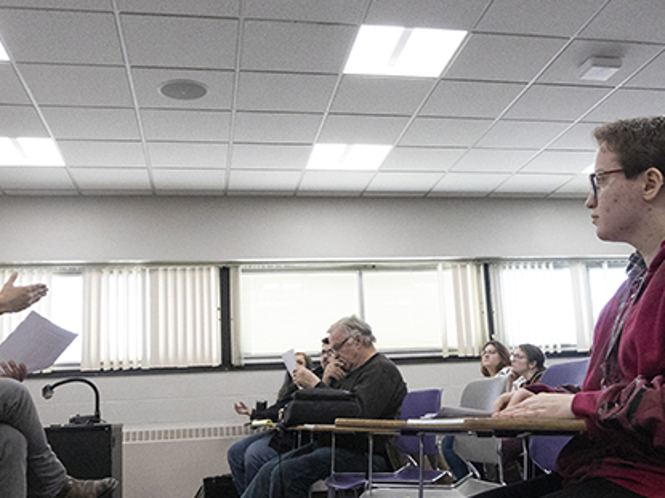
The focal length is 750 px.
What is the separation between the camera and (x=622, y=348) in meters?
1.21

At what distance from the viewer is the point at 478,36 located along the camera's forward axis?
4172 millimetres

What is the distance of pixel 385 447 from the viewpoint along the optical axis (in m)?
3.75

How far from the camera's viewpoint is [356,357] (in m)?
3.86

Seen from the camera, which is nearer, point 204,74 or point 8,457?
point 8,457

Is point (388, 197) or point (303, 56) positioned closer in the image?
point (303, 56)

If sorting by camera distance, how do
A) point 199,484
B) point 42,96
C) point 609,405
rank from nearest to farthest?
point 609,405
point 42,96
point 199,484

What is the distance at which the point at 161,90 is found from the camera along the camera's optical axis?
4.77 m

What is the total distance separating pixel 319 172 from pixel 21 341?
3.66m

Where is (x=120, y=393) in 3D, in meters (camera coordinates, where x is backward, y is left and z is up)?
(-6.43, 1.75, -1.22)

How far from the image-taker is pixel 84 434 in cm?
476

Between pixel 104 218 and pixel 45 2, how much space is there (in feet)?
10.3

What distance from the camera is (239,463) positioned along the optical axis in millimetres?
4660

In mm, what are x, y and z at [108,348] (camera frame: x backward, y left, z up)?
(-6583, 1888, -861)

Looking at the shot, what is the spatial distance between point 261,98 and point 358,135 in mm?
887

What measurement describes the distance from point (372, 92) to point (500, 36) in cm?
94

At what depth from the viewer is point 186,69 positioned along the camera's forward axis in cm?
452

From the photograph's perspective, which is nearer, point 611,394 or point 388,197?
point 611,394

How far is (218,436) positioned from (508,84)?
362 cm

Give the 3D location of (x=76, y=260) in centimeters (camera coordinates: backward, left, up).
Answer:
(-665, 214, -12)

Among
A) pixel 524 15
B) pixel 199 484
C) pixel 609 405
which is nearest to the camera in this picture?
pixel 609 405

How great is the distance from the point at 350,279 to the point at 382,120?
2148mm

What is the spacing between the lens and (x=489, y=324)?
7019 mm
